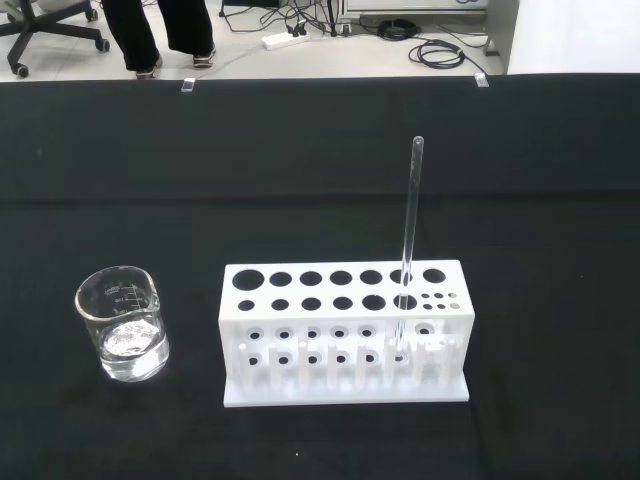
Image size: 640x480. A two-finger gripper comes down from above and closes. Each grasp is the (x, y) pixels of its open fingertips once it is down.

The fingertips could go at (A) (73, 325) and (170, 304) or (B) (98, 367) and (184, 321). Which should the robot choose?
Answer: A

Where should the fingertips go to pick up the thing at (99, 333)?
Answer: [[71, 328], [168, 296]]

